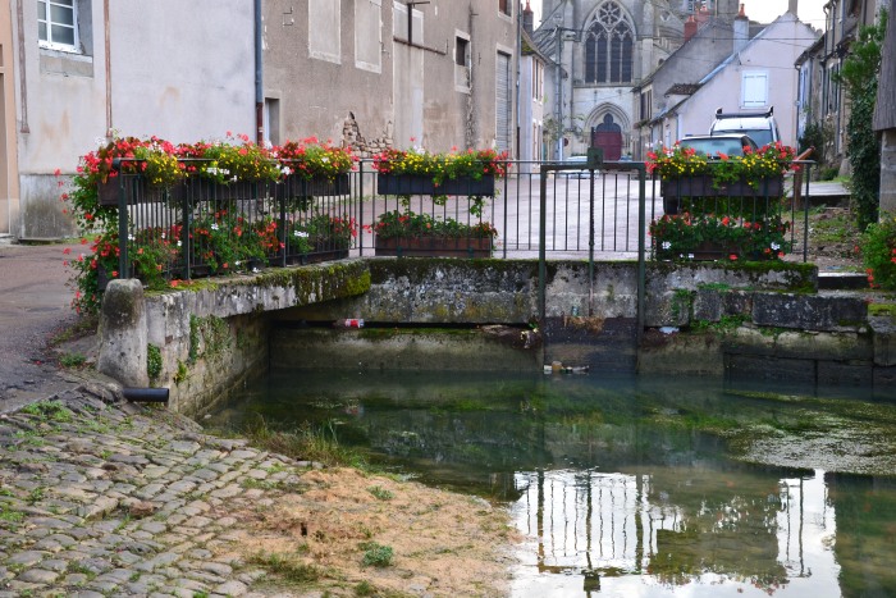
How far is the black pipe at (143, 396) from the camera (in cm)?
802.3
